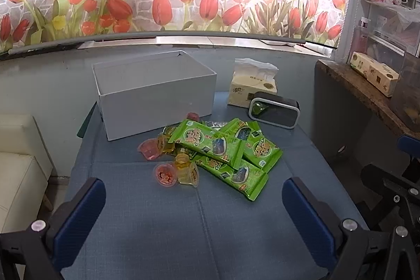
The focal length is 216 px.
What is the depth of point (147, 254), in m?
0.27
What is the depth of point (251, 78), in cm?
60.6
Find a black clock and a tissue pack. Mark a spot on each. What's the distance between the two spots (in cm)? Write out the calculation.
Black clock: at (274, 109), depth ≈ 54.6 cm
Tissue pack: at (253, 84), depth ≈ 59.0 cm
Gap in the image plane ≈ 8.4 cm
Depth gap = 59.0 − 54.6 = 4.4 cm
Total distance = √(gap in the image plane² + depth gap²) = √(8.4² + 4.4²) = 9.5 cm
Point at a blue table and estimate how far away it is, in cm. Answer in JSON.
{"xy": [164, 242], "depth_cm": 29.1}
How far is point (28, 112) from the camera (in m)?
0.72
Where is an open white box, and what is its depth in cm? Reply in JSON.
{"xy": [153, 93], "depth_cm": 46.4}
